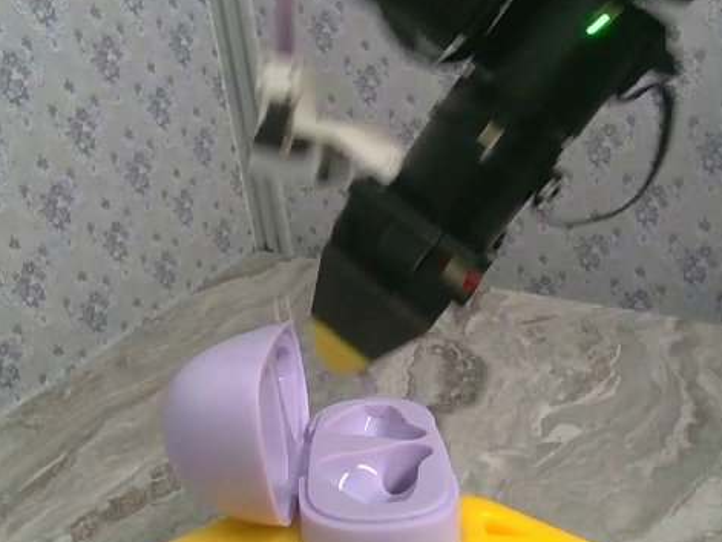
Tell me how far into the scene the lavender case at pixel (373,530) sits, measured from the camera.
6.4 cm
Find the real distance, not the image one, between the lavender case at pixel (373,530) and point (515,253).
74.3 cm
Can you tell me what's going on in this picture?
A black robot arm hangs over a grey marbled surface, with an open lavender earbud case in the foreground and floral-patterned walls behind.
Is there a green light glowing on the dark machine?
Yes, near the top.
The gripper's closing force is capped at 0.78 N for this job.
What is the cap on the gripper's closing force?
The closing force is capped at 0.78 N.
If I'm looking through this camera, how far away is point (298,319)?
71.1 cm
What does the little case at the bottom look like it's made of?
It seems to be made of smooth, glossy plastic.
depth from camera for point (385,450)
7.9 cm
